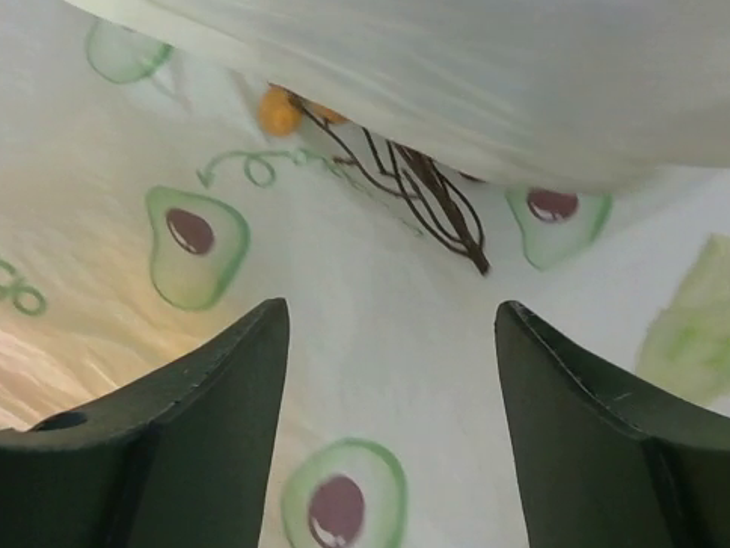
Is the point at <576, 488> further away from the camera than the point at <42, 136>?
No.
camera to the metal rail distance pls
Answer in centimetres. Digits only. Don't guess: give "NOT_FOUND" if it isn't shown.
NOT_FOUND
